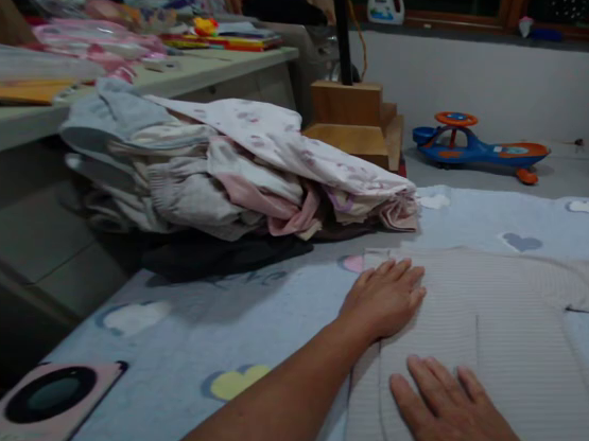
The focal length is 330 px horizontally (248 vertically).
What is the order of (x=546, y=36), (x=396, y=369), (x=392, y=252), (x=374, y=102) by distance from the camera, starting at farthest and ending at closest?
1. (x=546, y=36)
2. (x=374, y=102)
3. (x=392, y=252)
4. (x=396, y=369)

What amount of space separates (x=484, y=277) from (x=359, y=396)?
255 mm

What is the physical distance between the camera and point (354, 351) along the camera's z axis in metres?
0.34

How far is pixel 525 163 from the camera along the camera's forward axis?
1.63 meters

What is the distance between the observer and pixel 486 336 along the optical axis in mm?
341

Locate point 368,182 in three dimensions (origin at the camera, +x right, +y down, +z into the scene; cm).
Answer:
(10.8, -7.7, 51.1)

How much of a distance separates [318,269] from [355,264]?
0.05 metres

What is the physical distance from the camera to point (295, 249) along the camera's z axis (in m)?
0.56

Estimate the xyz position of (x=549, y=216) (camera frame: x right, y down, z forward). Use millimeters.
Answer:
(490, -12, 535)

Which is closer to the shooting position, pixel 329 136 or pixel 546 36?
pixel 329 136

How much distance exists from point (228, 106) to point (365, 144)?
0.40 m

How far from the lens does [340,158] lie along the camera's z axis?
0.52 metres

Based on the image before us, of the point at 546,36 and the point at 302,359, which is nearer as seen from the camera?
the point at 302,359

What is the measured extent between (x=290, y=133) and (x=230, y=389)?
40.0cm

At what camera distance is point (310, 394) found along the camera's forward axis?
304 millimetres

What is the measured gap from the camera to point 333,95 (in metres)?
0.92

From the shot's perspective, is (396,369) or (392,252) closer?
(396,369)

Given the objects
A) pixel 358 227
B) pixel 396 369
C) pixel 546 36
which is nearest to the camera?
pixel 396 369

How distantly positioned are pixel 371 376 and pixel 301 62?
1390 millimetres

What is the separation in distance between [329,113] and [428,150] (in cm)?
109.3

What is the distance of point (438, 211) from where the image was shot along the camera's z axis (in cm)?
61.2

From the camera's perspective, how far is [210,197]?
0.42 meters

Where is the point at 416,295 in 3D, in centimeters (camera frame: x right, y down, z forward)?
(14.7, 12.9, 40.0)
